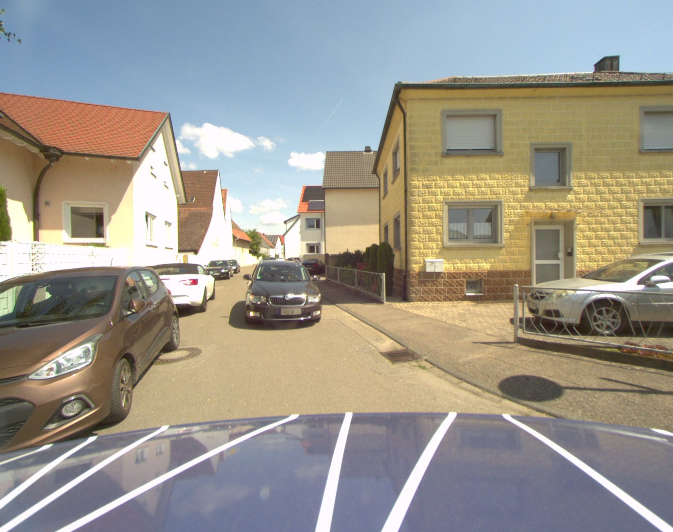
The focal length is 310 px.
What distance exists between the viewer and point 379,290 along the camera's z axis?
11.1 meters

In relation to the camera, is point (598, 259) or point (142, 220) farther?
point (142, 220)

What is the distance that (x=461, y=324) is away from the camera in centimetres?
721

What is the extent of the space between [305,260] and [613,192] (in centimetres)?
2447

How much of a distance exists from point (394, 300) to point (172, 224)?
44.5ft

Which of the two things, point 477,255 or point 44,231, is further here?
point 44,231

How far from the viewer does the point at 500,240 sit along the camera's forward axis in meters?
9.37

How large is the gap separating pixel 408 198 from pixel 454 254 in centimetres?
226

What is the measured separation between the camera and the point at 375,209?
73.2ft

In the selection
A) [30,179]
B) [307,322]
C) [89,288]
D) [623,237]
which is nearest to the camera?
[89,288]

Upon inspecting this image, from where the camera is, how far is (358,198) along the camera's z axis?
2236cm

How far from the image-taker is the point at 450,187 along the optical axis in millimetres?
9408

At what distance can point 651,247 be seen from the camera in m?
9.09

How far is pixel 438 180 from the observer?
9.35 meters

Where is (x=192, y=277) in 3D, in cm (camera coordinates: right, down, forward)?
(-411, 33, 904)

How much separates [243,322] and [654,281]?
875 cm

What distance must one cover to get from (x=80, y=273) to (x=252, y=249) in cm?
5149

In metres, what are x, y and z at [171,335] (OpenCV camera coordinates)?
(-2.81, 1.19, 5.42)

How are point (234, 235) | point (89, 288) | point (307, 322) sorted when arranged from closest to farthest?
point (89, 288) < point (307, 322) < point (234, 235)

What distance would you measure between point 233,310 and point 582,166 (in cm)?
1183

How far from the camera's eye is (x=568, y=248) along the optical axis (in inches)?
370

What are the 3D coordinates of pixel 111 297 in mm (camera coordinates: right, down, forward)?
(-2631, 366, 3733)

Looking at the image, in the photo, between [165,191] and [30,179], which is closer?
[30,179]
